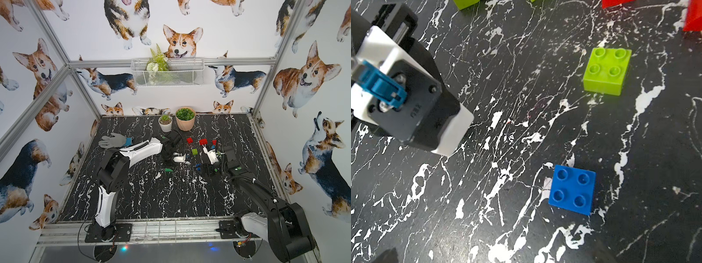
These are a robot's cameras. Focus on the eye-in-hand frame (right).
What's the camera's distance to the blue brick at (572, 190)? Use centimeters. Answer in JSON. -> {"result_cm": 17.0}
Could a parallel gripper set to 1 centimetre close around the blue brick at (572, 190)? Answer in JSON. -> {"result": false}
